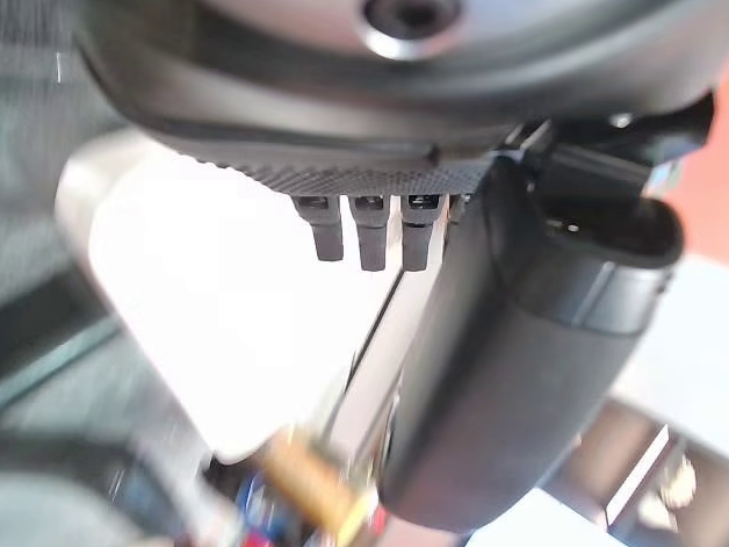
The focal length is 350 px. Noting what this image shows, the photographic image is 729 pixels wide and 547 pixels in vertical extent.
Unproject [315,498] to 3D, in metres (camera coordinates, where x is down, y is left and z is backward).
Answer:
(0.299, 0.065, -0.462)

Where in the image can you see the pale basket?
(216, 308)

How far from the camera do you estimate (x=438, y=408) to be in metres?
0.067

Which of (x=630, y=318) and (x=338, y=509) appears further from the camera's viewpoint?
(x=338, y=509)

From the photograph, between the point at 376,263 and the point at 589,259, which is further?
the point at 376,263

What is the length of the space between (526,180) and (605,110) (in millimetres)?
13

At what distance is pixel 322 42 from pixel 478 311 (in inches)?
1.74

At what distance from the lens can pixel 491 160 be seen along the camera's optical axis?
6.6 cm

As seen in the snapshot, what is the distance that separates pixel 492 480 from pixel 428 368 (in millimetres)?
29

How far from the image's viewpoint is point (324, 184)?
0.091 meters

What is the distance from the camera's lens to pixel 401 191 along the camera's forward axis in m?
0.090

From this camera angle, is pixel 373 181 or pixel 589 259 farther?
pixel 373 181

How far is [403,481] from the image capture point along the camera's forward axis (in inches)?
3.27

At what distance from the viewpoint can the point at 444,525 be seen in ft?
0.292

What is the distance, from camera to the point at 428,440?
72 mm

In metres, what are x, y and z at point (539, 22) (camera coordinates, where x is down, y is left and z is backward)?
(-0.029, -0.020, -0.041)

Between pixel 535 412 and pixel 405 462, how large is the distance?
0.035 metres

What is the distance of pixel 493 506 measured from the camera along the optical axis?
78 mm
